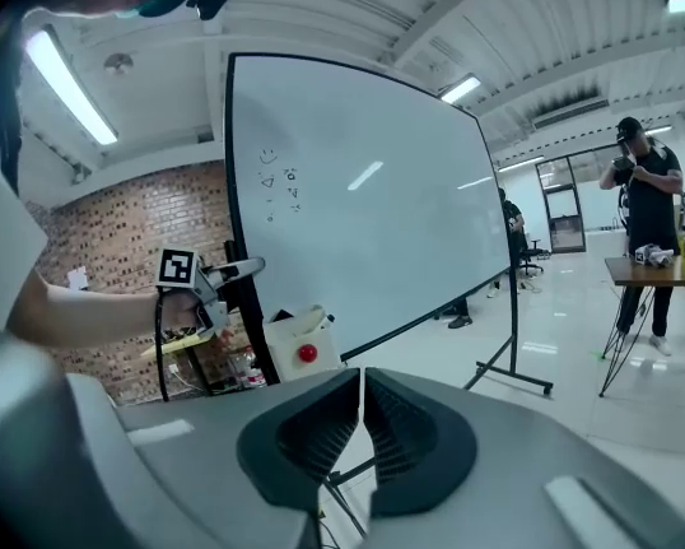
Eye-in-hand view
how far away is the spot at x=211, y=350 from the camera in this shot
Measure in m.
1.58 m
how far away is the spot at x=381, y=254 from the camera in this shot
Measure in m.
0.44 m
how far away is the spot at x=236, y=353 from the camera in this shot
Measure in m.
1.43 m
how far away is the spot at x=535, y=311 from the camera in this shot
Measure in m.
1.42 m
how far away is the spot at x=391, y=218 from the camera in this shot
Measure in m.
0.45 m
